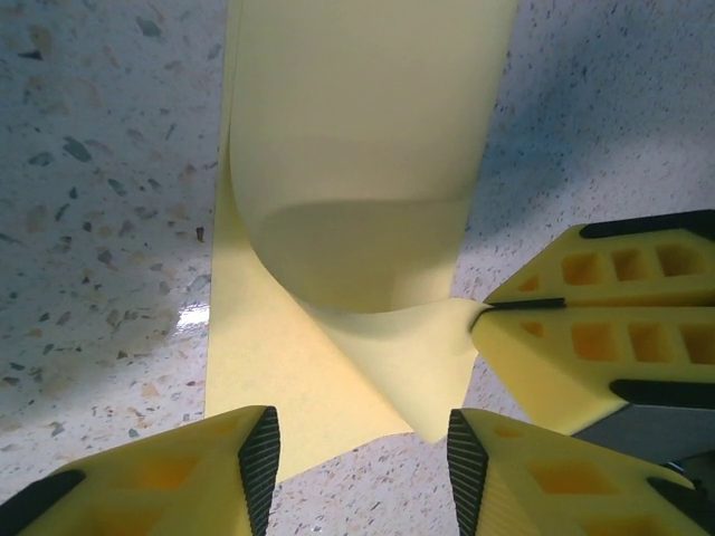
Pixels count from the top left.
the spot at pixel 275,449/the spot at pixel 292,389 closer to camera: the spot at pixel 275,449
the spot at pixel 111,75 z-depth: 7.9 centimetres
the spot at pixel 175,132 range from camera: 9.0 centimetres
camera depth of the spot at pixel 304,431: 14.8 centimetres
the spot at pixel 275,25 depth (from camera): 9.5 centimetres
